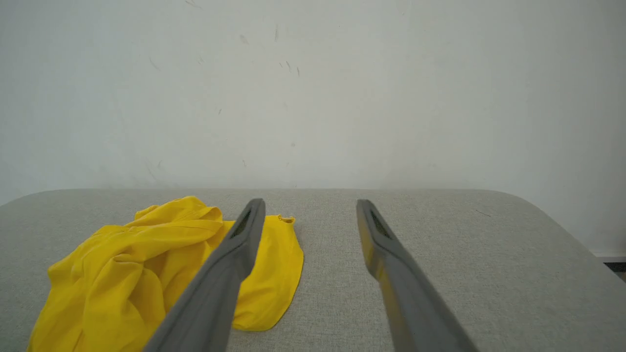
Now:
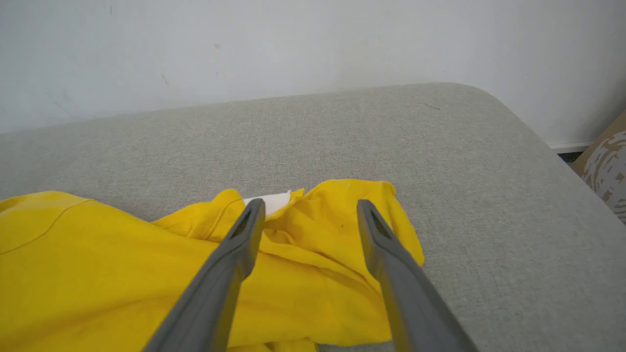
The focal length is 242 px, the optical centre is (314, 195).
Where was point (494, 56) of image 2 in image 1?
[531, 170]
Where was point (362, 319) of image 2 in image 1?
out of view
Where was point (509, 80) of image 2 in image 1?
[547, 190]
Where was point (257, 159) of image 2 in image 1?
[334, 244]
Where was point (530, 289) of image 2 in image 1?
out of view
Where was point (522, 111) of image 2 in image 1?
[562, 218]
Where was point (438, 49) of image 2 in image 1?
[480, 161]
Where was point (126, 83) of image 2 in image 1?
[213, 163]
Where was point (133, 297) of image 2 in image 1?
out of view
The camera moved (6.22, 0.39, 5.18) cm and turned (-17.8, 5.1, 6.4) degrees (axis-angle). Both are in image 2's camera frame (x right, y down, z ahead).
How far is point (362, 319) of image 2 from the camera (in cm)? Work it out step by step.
Match in image 1: out of view, so can't triangulate
Estimated depth ~ 15.3 cm
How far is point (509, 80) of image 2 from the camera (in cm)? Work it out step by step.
Match in image 1: (547, 190)
Lens distortion: too large to triangulate
Estimated depth ~ 48.0 cm
